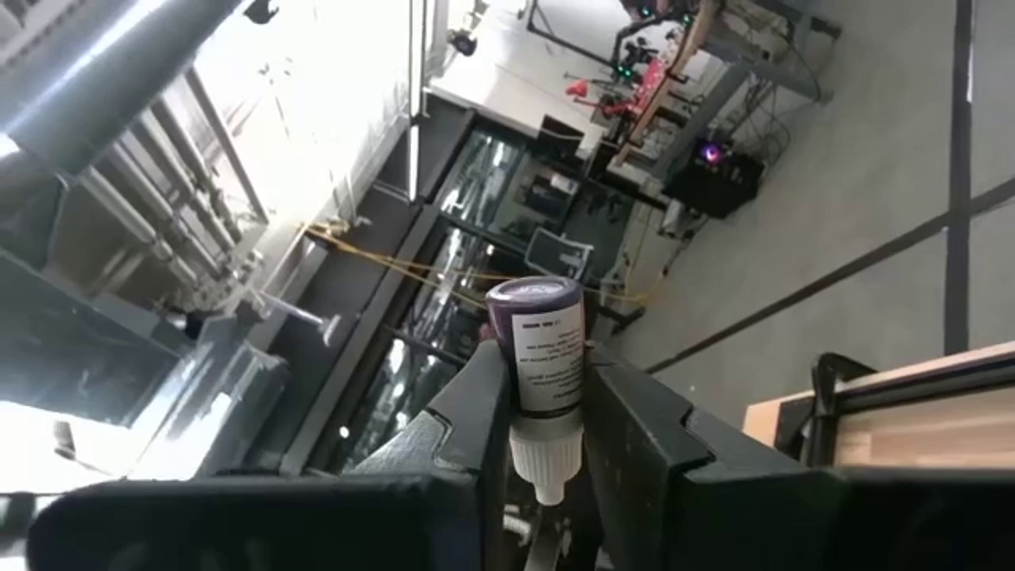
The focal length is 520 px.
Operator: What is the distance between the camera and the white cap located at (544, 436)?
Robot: 0.10 m
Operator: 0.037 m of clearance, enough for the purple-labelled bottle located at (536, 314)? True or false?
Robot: True
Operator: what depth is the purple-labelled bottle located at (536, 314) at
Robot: 0.09 m
